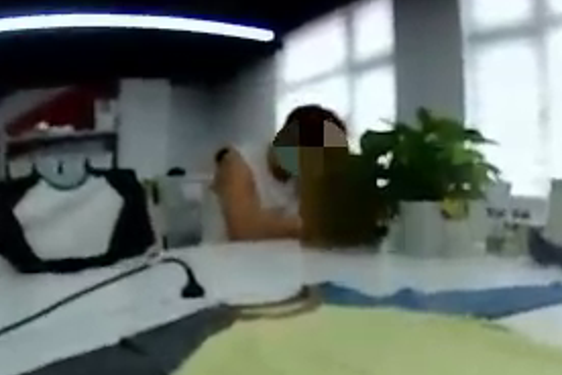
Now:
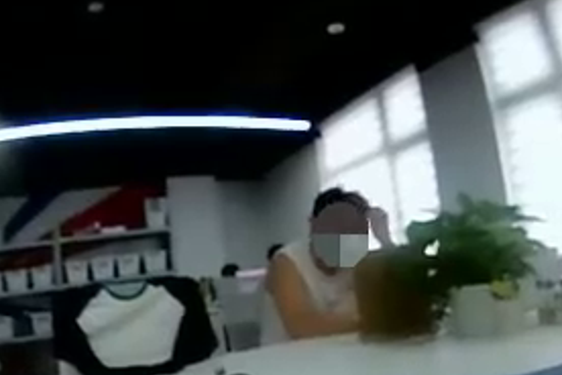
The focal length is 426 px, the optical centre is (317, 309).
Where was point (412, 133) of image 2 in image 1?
[377, 56]
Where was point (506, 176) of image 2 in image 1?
[468, 108]
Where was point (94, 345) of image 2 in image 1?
[29, 237]
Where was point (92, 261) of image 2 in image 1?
[37, 161]
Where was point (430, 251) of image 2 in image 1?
[382, 161]
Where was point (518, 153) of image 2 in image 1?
[484, 89]
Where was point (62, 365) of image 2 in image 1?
out of view
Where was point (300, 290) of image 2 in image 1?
[247, 192]
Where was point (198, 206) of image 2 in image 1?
[149, 109]
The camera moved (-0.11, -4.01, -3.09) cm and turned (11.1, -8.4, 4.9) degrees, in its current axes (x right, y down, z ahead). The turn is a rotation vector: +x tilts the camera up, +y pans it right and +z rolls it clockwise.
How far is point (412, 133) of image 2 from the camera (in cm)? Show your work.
Match in image 1: (377, 56)
Lens distortion: too large to triangulate
Depth ≈ 334.2 cm
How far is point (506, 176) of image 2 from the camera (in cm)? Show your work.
Match in image 1: (468, 108)
Lens distortion: too large to triangulate
Depth ≈ 259.6 cm
